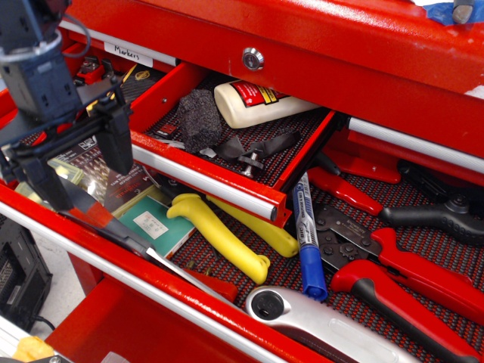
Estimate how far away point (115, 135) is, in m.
0.33
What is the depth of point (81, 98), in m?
0.31
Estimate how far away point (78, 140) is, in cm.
31.9
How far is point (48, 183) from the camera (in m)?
0.30
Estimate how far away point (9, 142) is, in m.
0.28
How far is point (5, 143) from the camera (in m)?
0.28
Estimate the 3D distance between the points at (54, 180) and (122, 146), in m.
0.06
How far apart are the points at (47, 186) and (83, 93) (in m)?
0.07
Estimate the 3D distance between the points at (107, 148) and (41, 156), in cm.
6.3
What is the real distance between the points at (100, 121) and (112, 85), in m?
0.03
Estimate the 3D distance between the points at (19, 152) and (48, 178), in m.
0.02
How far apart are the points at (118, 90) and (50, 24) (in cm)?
6.5
